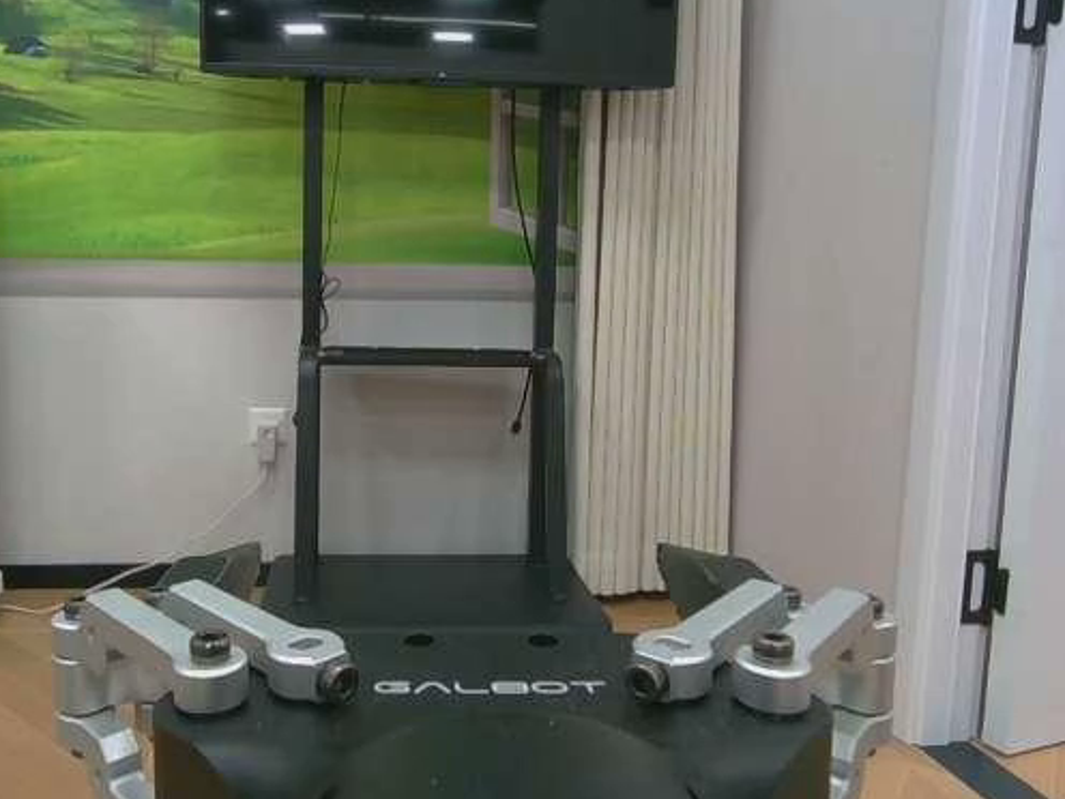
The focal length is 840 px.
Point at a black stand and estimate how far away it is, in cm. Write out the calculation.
Position in the image: (546, 576)
Endpoints: (301, 349), (559, 359)
Apparent span = sqrt((559 - 301)^2 + (359 - 349)^2) = 258 px
True span: about 54.3 cm
Distance from the camera = focal length * true span / apparent span = 840 * 54.3 / 258 = 176.8 cm
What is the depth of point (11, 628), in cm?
175.9
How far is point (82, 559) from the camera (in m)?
1.99
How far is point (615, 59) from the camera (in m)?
1.71
